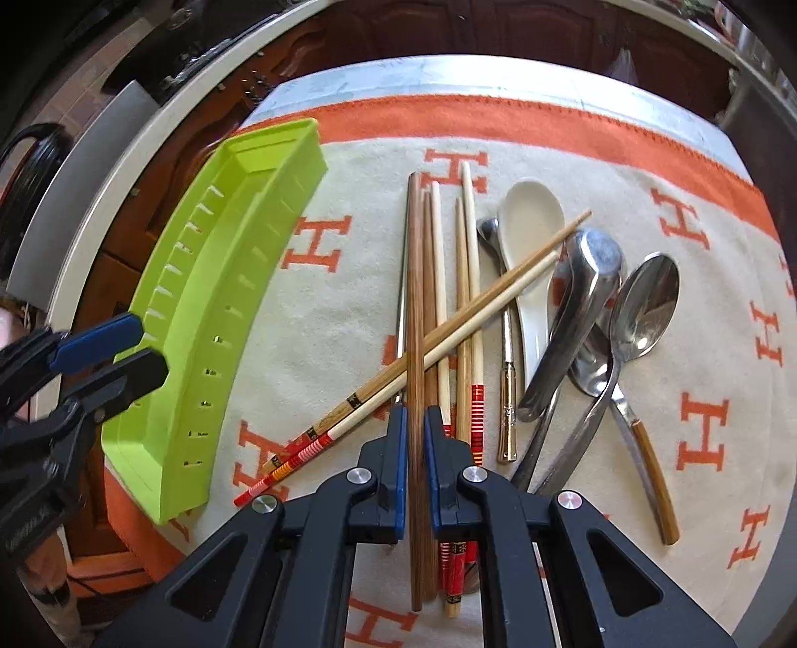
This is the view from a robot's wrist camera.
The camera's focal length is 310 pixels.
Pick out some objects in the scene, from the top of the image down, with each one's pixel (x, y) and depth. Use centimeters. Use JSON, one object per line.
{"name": "white spoon", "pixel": [529, 214], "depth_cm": 16.2}
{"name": "metal spoon", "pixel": [487, 228], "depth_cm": 17.6}
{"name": "green plastic basket", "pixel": [200, 291], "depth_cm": 21.9}

